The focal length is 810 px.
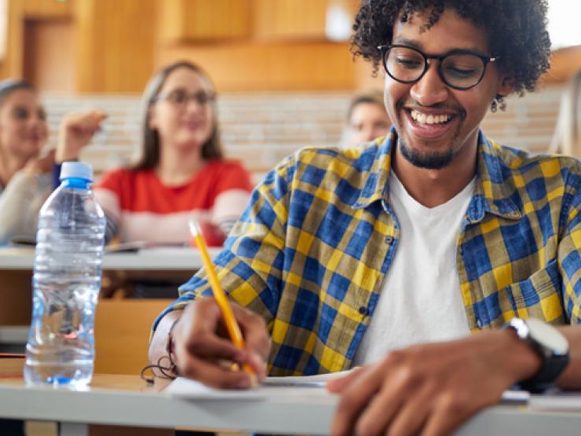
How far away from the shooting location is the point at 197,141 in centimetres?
274

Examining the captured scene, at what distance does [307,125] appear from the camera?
6754mm

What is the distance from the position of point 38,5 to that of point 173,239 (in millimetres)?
8919

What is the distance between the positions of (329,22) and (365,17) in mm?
9060

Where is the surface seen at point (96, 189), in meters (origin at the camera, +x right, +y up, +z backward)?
(-0.62, 0.09, -2.61)

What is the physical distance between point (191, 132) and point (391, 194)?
1.59 m

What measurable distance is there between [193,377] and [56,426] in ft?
4.88

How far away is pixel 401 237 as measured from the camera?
3.88 ft

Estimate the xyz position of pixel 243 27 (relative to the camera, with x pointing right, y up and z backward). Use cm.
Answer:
(-61, 247, -1051)

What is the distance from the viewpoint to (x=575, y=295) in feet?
3.39

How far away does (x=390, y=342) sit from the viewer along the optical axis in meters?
1.11

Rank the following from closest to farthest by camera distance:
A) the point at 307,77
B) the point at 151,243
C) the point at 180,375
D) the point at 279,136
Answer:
1. the point at 180,375
2. the point at 151,243
3. the point at 279,136
4. the point at 307,77

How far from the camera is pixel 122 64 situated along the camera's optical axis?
10599 mm

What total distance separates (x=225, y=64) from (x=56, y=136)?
393cm

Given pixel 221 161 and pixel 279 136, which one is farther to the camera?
pixel 279 136

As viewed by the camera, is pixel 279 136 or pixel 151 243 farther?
pixel 279 136

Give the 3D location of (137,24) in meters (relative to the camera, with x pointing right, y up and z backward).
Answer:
(-2.00, 2.53, -10.64)

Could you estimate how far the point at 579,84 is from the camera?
2.65m

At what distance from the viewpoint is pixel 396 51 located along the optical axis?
116cm

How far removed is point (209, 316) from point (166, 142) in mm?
2006

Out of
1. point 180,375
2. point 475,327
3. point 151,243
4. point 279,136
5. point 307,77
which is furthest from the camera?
point 307,77

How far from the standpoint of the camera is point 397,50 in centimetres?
115
